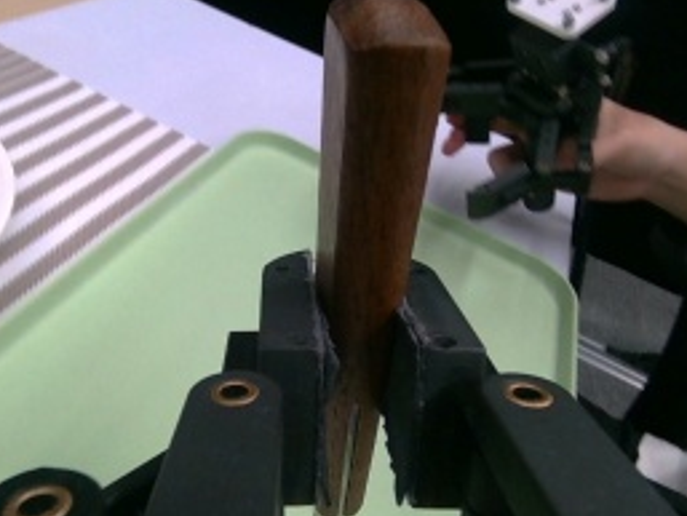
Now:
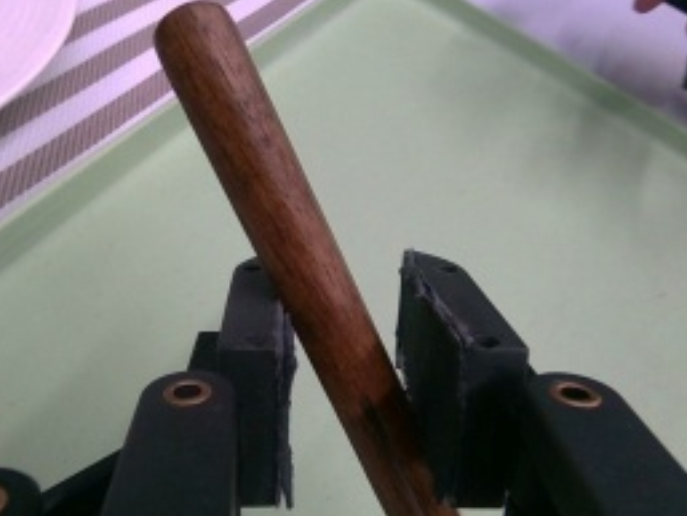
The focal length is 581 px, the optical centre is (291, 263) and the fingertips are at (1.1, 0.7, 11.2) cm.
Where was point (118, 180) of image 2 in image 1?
[59, 306]
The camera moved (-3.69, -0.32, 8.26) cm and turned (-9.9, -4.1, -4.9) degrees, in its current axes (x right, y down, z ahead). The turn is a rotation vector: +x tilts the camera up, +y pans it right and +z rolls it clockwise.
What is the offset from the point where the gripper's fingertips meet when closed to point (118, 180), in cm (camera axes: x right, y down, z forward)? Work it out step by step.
In image 1: (59, 306)
Lens distortion: too large to triangulate
Depth ≈ 19.5 cm
Right of the camera = (x - centre x) × depth / focal length = (118 - 291) × 19.5 / 581 = -5.8 cm
Down from the camera = (y - centre y) × depth / focal length = (180 - 263) × 19.5 / 581 = -2.8 cm
Offset = (right, down, depth) - fingertips = (-5.8, -2.8, 19.5) - (1.1, 0.7, 11.2) = (-6.9, -3.5, 8.3) cm
If I closed now, would that point be between the fingertips? no
